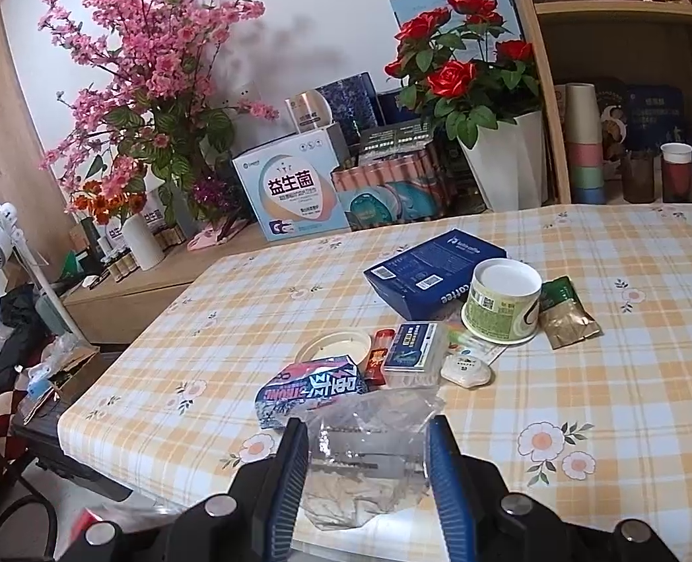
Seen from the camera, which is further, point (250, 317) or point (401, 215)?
point (401, 215)

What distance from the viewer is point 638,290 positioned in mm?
386

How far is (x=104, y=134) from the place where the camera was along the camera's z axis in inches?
41.05

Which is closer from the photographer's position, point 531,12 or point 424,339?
point 424,339

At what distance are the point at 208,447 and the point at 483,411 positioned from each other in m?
0.29

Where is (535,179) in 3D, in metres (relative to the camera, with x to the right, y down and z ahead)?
(0.343, -0.195, 0.676)

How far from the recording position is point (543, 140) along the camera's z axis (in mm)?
650

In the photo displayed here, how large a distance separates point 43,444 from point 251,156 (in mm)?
1139

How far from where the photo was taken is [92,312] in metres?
1.47

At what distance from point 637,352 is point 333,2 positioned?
106.4 cm

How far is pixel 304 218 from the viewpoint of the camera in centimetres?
97.2

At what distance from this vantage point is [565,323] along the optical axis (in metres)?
0.37

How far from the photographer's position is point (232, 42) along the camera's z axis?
1.07m

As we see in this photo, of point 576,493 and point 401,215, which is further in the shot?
point 401,215

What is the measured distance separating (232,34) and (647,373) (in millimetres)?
1303

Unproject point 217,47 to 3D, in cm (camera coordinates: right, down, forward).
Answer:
(-39.1, -71.5, 104.5)

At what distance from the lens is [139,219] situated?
4.220ft

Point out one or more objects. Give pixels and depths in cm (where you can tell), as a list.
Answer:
- crumpled clear plastic bottle (364, 462)
- blue box (433, 270): 49.4 cm
- table (664, 369): 28.3 cm
- crushed blue can (311, 392): 39.7 cm
- green paper cup (502, 303): 36.6 cm
